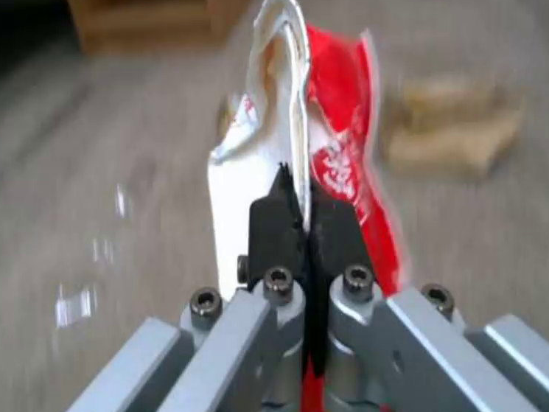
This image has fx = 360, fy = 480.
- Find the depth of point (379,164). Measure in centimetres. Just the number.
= 52.4
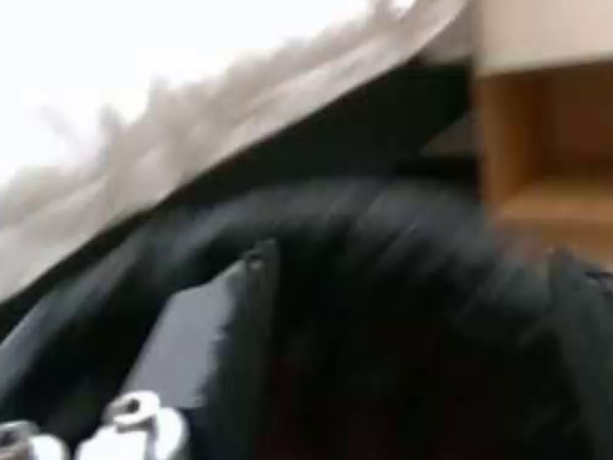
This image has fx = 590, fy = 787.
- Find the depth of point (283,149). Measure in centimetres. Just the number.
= 83.6
